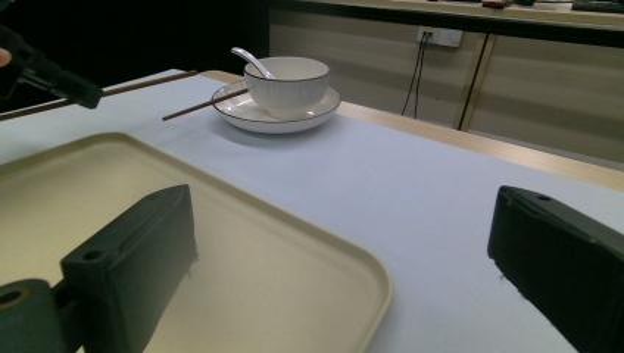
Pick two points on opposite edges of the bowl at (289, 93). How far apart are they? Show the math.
True size ≈ 9.8 cm
Edge pixels: (249, 88), (327, 88)
Apparent size = 327 - 249 = 78 px
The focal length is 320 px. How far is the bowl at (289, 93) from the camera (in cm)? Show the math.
Distance from the camera = focal length · true size / apparent size = 320 · 9.8 / 78 = 40.2 cm
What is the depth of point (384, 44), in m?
1.426
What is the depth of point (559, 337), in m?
0.193
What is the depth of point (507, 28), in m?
1.015
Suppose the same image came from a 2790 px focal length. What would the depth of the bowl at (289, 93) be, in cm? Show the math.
Distance from the camera = focal length · true size / apparent size = 2790 · 9.8 / 78 = 350.5 cm
